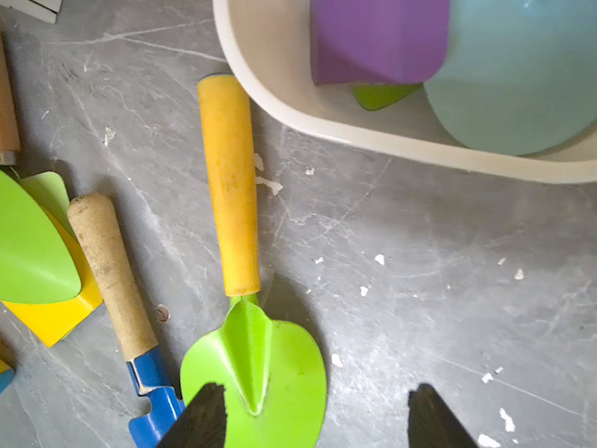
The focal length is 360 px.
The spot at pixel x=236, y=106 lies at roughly 7 inches from the camera.
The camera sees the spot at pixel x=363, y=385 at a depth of 8 inches.
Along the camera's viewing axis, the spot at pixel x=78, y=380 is 9 inches out.
